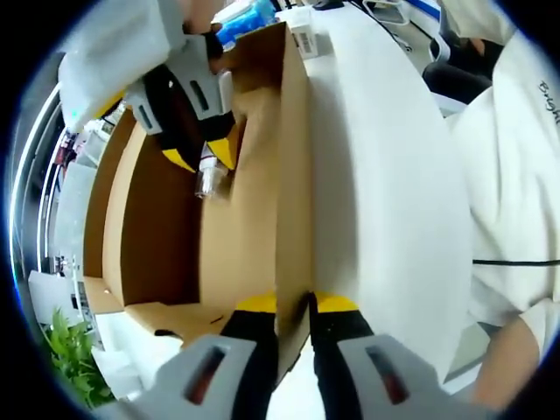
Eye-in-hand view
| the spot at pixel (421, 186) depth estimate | 5 inches |
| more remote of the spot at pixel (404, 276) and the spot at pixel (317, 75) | the spot at pixel (317, 75) |
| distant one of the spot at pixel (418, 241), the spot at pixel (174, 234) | the spot at pixel (174, 234) |
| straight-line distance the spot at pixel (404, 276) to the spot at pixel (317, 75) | 10 inches |
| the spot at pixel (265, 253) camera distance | 6 inches |
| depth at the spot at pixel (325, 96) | 7 inches |
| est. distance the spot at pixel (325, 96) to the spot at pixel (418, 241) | 7 inches |
